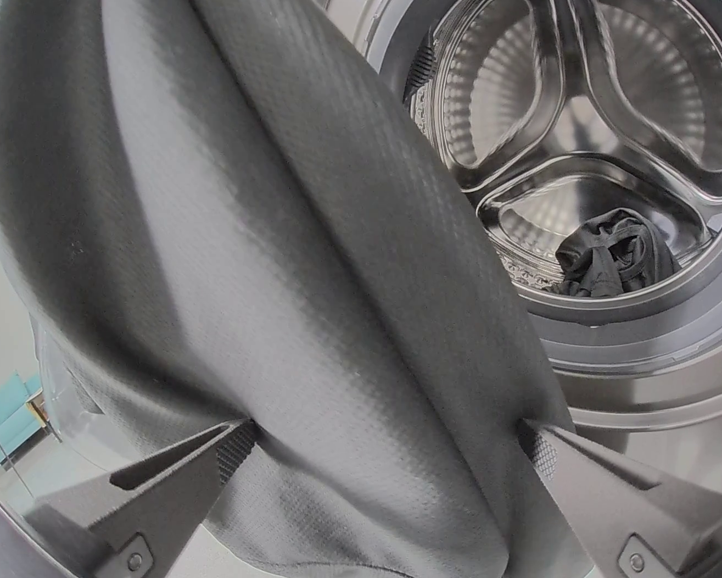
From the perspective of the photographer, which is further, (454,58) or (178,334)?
(454,58)

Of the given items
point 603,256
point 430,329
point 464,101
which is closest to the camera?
point 430,329

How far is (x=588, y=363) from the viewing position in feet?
0.59

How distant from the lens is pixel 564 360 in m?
0.20

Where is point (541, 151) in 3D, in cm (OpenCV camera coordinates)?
(27.0, -20.7, 35.4)

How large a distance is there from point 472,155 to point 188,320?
0.50 meters

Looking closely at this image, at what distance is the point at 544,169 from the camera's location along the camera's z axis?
0.37 meters

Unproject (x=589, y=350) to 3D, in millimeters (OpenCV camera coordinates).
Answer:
(175, 49, 178)

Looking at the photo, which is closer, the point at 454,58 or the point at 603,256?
the point at 603,256

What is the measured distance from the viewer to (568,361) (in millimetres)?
193

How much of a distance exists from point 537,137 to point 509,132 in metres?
0.05

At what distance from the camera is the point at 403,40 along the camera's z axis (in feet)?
0.55

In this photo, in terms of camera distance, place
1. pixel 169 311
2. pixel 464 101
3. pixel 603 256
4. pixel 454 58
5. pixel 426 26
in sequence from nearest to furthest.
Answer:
pixel 169 311
pixel 426 26
pixel 603 256
pixel 454 58
pixel 464 101

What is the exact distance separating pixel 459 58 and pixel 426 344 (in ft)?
1.57

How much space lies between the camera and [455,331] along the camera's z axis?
7.8 centimetres

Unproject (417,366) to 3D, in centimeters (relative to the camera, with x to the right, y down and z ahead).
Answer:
(1.6, 2.2, 7.8)

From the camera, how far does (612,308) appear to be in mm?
200

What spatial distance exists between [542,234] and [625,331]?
29.4 centimetres

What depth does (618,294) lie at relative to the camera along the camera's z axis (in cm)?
20.2

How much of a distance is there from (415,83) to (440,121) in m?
0.27

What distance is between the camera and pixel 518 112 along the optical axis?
345mm

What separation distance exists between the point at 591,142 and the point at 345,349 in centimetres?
44.8
